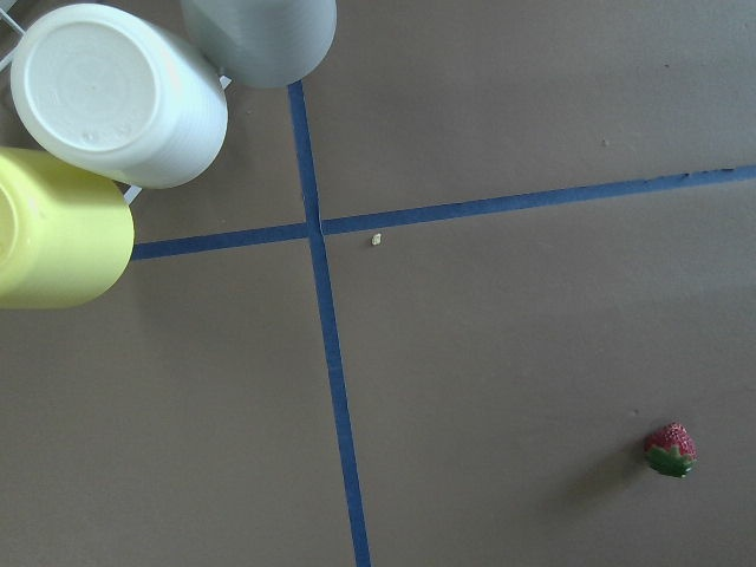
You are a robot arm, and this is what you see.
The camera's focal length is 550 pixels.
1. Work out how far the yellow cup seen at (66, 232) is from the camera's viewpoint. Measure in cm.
About 20.8 cm.
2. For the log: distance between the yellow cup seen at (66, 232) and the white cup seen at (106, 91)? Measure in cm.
About 5.5 cm.
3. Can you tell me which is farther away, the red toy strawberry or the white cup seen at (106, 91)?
The red toy strawberry.
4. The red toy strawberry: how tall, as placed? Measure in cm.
About 3.0 cm.
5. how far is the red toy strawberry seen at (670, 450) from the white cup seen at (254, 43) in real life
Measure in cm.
About 35.2 cm.
